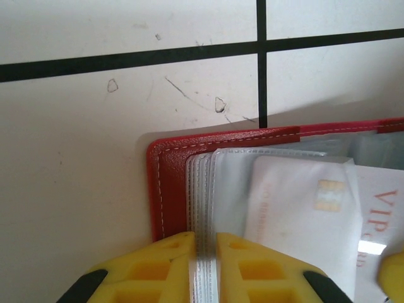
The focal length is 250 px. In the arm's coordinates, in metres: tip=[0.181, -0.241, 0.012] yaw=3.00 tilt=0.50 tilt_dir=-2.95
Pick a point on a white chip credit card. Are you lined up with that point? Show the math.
White chip credit card: pixel (304, 215)
Spot straight below the gripper: (204, 243)
Gap right in the picture ≈ 0.032 m
Gap up in the picture ≈ 0.013 m
Picture right, in the arm's axes = (cos(yaw), sin(yaw)) = (cos(3.00), sin(3.00)) = (-0.990, 0.141)
Picture up, in the arm's axes = (-sin(yaw), cos(yaw)) = (-0.141, -0.990)
Move = gap right × picture right + gap up × picture up = 0.032 × (-0.990, 0.141) + 0.013 × (-0.141, -0.990) = (-0.034, -0.008) m
Goal = tip + move = (0.181, -0.241) + (-0.034, -0.008) = (0.147, -0.249) m
Distance to move = √((-0.034)² + (-0.008)²) = 0.035 m
Lined up (within 0.02 m)? 0.035 ≥ 0.02, so no
